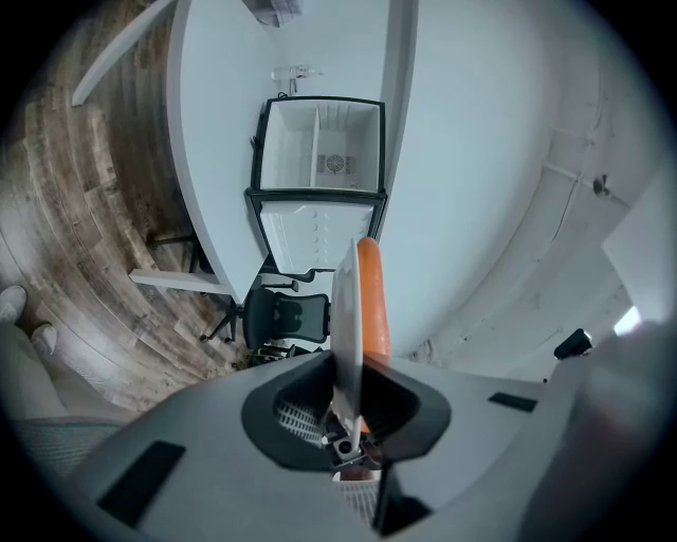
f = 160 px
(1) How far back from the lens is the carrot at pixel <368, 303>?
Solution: 0.119 meters.
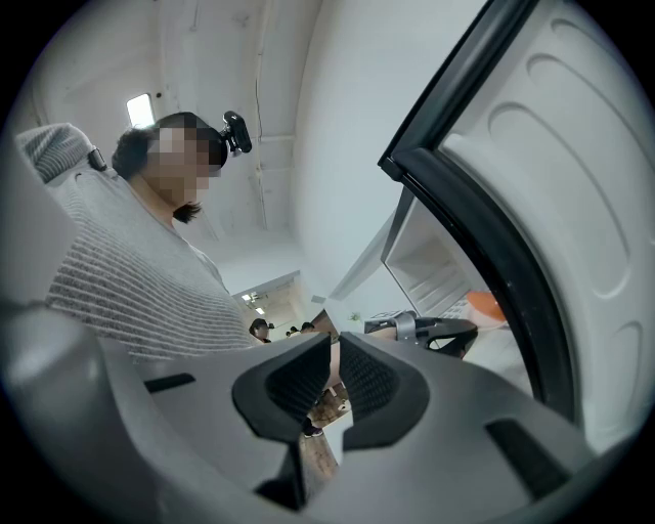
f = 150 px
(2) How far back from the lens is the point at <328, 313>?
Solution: 2.488 meters.
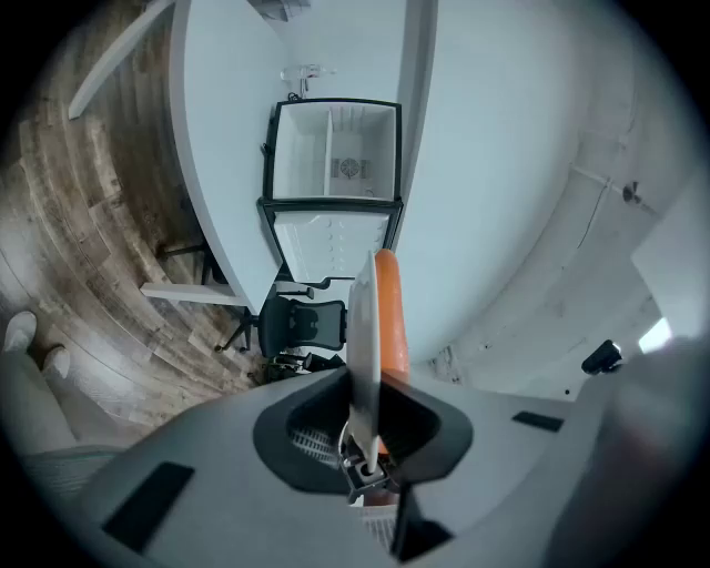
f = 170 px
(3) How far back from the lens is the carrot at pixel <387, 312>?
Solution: 0.122 meters.
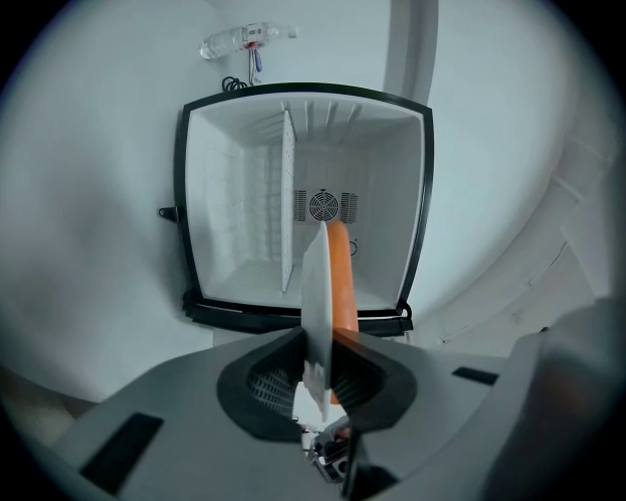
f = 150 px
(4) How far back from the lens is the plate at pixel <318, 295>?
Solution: 0.099 meters.
